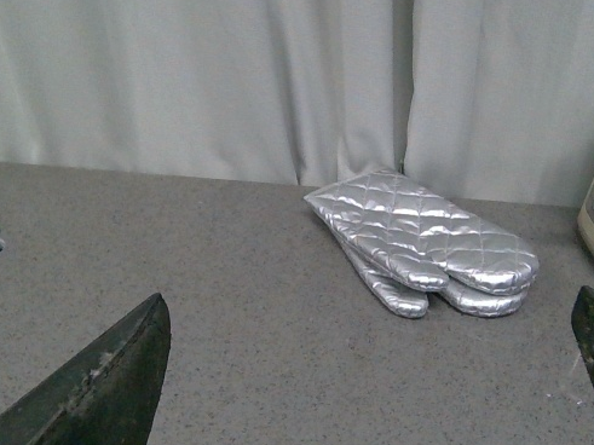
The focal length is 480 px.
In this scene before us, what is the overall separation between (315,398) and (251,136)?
1.274 feet

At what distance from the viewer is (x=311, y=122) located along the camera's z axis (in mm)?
658

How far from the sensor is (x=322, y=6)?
1.888ft

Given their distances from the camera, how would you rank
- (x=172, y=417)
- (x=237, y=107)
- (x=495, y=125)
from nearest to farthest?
(x=172, y=417), (x=495, y=125), (x=237, y=107)

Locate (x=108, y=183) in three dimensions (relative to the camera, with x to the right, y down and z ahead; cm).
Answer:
(-27.4, -5.8, 71.5)

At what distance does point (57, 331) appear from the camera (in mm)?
474

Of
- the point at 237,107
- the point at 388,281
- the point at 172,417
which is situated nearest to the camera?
the point at 172,417

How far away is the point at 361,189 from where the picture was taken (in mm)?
617

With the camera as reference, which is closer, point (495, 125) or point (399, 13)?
point (399, 13)

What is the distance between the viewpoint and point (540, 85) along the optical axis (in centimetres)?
57.2

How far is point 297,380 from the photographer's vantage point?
424mm

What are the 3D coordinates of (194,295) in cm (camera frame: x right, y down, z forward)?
(-10.8, 7.7, 51.6)

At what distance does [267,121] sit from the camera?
0.661 m

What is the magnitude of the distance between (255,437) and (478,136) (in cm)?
46.3

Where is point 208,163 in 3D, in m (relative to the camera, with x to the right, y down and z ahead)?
(-0.129, -0.086, 0.714)

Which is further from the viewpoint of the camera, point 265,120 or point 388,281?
point 265,120

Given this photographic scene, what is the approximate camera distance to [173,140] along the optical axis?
70.0cm

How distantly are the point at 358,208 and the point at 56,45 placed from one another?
1.469 ft

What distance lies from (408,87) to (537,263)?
0.911ft

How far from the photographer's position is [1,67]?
672 mm

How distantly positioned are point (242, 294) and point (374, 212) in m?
0.190

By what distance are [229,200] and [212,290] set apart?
0.187 m

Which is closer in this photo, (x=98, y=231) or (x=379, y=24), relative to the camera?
(x=379, y=24)
